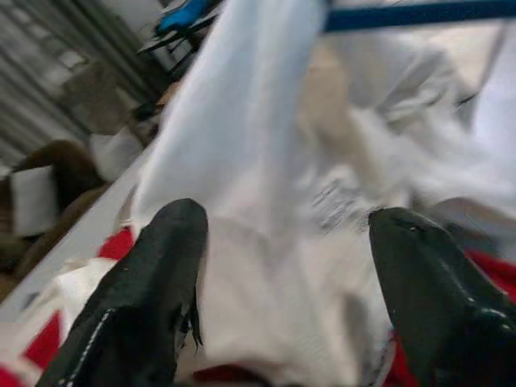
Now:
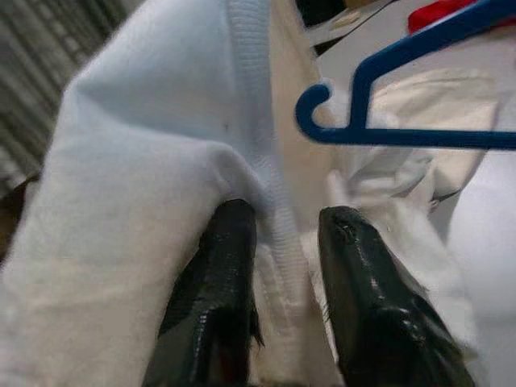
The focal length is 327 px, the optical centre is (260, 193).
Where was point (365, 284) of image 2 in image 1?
on the gripper
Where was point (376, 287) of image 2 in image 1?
on the gripper
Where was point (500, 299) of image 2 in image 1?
out of view
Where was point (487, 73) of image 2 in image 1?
out of view
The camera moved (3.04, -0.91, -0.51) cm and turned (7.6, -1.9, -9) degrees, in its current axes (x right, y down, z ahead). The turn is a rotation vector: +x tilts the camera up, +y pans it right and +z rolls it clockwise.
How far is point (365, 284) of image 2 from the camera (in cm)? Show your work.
Match in image 1: it moves with the camera, so can't triangulate
Depth by eye ≈ 6.3 cm
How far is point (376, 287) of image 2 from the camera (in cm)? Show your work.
Match in image 1: it moves with the camera, so can't triangulate
Depth by eye ≈ 6.2 cm
